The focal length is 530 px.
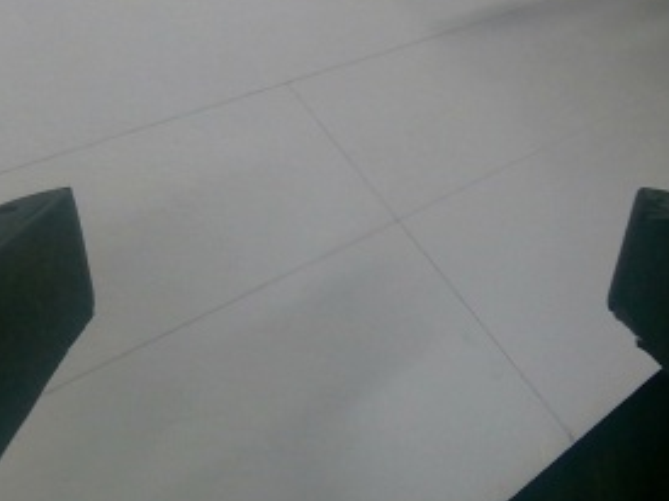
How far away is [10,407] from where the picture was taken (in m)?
0.07

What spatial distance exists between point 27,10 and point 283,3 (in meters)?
0.13

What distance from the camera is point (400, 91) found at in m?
0.28

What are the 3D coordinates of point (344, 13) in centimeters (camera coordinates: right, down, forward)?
(0.5, -13.5, 30.1)

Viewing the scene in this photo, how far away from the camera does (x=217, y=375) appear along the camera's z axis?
0.590ft

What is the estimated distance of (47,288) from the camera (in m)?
0.07

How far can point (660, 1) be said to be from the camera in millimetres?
374

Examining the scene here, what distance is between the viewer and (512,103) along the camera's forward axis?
28.7cm

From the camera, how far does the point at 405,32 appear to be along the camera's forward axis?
0.990 feet

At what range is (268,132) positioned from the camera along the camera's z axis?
0.798ft

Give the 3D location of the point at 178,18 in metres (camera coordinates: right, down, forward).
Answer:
(-0.081, -0.121, 0.273)

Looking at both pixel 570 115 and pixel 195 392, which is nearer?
pixel 195 392

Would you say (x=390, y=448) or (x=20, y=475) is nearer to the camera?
(x=20, y=475)

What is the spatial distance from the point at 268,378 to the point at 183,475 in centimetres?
4.1

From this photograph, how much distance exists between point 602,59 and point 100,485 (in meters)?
0.34

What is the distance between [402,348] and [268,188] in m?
0.09

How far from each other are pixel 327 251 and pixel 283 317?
3.5cm

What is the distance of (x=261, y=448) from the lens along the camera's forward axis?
17.0 cm

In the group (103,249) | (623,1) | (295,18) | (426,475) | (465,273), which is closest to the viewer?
(426,475)

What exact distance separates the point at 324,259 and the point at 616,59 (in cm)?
24.1

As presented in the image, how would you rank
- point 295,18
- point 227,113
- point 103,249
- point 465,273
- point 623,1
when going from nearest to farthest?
point 103,249, point 465,273, point 227,113, point 295,18, point 623,1

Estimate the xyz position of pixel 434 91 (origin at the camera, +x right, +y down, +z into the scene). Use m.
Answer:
(0.052, -0.084, 0.281)
